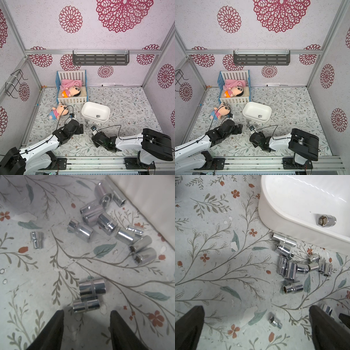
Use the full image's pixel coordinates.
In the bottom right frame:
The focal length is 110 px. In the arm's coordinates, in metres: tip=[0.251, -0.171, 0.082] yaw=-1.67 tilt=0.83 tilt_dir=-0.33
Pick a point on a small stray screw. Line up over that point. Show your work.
Small stray screw: at (274, 320)
Going straight down, the gripper lands at: (246, 301)
Gap right in the picture ≈ 0.041 m
Gap up in the picture ≈ -0.024 m
Picture right, in the arm's axes = (cos(yaw), sin(yaw)) = (cos(-1.67), sin(-1.67)) = (-0.099, -0.995)
Picture up, in the arm's axes = (-sin(yaw), cos(yaw)) = (0.995, -0.099)
Move = gap right · picture right + gap up · picture up = 0.041 · (-0.099, -0.995) + (-0.024) · (0.995, -0.099) = (-0.028, -0.038) m
New position = tip + move = (0.251, -0.171) + (-0.028, -0.038) = (0.223, -0.209) m
Distance to move = √((-0.028)² + (-0.038)²) = 0.047 m
Lined up already (within 0.02 m)? 0.047 ≥ 0.02, so no
